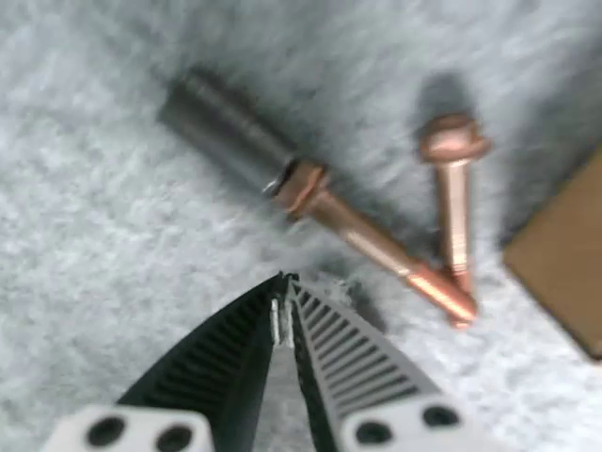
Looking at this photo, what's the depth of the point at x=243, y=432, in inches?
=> About 3.4 inches.
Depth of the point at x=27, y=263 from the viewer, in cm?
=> The point at x=27, y=263 sits about 13.6 centimeters away.
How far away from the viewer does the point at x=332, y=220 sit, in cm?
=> Roughly 12.4 centimeters.
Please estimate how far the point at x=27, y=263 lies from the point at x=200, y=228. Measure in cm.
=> Roughly 5.7 centimeters.
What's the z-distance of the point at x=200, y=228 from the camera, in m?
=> 0.134 meters.
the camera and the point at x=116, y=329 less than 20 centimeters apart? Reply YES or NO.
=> YES
